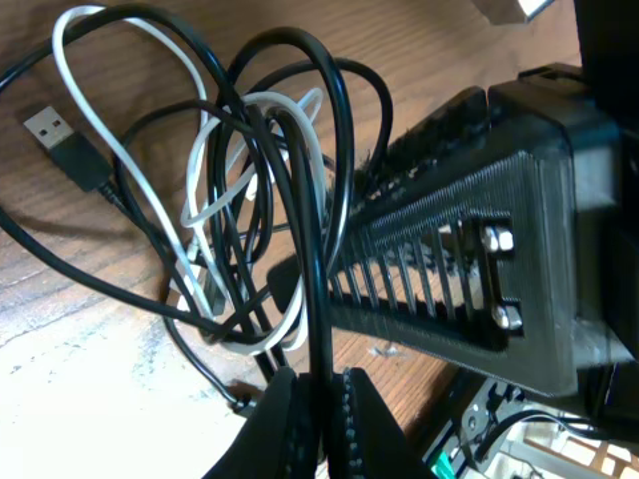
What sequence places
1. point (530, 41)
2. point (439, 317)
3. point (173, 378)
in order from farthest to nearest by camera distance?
point (530, 41) → point (173, 378) → point (439, 317)

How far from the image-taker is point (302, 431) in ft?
0.245

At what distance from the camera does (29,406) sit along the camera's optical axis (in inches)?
6.62

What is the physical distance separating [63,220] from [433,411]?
0.957 ft

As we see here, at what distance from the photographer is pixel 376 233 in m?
0.102

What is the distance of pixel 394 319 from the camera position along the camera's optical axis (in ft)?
0.363

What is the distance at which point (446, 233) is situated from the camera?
101mm

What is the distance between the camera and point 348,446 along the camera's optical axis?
0.066 meters

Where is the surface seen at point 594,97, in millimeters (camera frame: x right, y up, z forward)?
(62, 32, 96)

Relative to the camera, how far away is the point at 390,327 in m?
0.112

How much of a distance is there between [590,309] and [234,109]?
0.345ft

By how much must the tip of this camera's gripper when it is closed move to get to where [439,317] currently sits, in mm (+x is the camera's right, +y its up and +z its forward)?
(31, 14, 14)

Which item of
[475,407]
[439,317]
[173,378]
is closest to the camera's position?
[439,317]

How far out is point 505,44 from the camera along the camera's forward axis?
1.293ft

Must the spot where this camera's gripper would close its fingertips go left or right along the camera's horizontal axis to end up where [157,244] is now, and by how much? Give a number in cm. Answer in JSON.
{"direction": "left", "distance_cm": 7.1}

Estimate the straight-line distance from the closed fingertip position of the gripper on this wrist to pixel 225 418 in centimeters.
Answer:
15.0

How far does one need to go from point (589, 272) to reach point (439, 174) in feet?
0.119

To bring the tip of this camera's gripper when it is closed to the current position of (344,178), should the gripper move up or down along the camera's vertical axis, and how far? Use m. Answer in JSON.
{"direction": "up", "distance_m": 0.049}

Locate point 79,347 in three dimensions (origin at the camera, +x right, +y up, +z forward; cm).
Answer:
(-9.9, -4.5, 17.9)

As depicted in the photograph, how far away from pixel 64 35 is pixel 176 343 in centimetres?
13.6

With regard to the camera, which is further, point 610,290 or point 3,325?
point 3,325

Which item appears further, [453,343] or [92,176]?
[92,176]

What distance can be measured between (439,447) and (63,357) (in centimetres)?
26.2

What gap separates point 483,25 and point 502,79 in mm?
51

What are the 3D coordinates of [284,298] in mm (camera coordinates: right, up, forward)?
(-10, -17, 124)

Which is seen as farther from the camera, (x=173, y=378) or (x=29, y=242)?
(x=173, y=378)

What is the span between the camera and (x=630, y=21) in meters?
0.098
